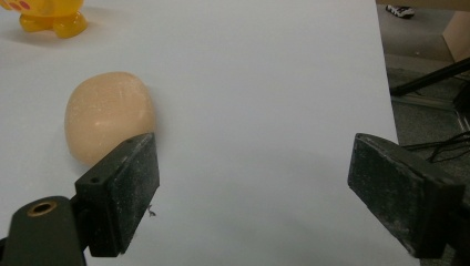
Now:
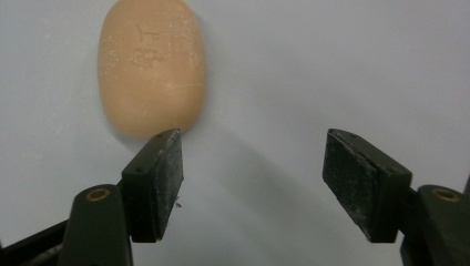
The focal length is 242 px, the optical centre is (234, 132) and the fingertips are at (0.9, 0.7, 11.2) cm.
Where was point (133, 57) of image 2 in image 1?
[92, 104]
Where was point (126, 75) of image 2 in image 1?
[87, 116]
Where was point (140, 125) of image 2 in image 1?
[101, 147]
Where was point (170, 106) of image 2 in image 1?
[124, 128]
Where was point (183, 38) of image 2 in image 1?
[130, 87]
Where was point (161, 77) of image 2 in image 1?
[116, 110]
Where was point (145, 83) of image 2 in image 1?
[103, 116]
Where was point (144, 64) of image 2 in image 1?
[101, 106]
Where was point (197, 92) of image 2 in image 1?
[148, 116]
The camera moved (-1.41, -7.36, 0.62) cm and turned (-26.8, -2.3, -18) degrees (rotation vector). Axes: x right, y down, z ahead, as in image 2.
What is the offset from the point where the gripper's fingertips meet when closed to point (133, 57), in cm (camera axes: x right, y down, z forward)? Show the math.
In image 1: (92, 104)
Lens distortion: small
With the camera's turn undone = (92, 104) rotated by (26.8, 2.3, 18) degrees = (112, -79)
Shift in y = -79 − 57 = -136 px
Pixels from centre = -79 − 132 = -211 px
Depth = (focal length × move down − pixels from centre × move ahead) / shift = (242 × (-7.36) − (-211) × 0.62) / (-136) = (-1781.12 − (-130.82)) / (-136) = -1650.3 / (-136) = 12.1 cm
Right of the camera = (x − centre x) × depth / focal length = (133 − 234) × 12.1 / 242 = -5.0 cm
Down from the camera = (y − centre y) × depth / focal length = (57 − 132) × 12.1 / 242 = -3.8 cm
From the fingertips = (right, down, depth) − fingertips = (-5.0, -3.8, 12.1) − (0.9, 0.7, 11.2) = (-5.9, -4.5, 0.9) cm
Would the fingertips close on that exact spot? no
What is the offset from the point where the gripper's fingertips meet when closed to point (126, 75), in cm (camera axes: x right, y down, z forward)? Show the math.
In image 1: (87, 116)
Lens distortion: small
With the camera's turn undone = (87, 116) rotated by (26.8, 2.3, 18) degrees = (105, -63)
Shift in y = -63 − 75 = -138 px
Pixels from centre = -63 − 132 = -195 px
Depth = (focal length × move down − pixels from centre × move ahead) / shift = (242 × (-7.36) − (-195) × 0.62) / (-138) = (-1781.12 − (-120.9)) / (-138) = -1660.22 / (-138) = 12.0 cm
Right of the camera = (x − centre x) × depth / focal length = (126 − 234) × 12.0 / 242 = -5.4 cm
Down from the camera = (y − centre y) × depth / focal length = (75 − 132) × 12.0 / 242 = -2.8 cm
From the fingertips = (right, down, depth) − fingertips = (-5.4, -2.8, 12.0) − (0.9, 0.7, 11.2) = (-6.3, -3.5, 0.8) cm
Would the fingertips close on that exact spot? no
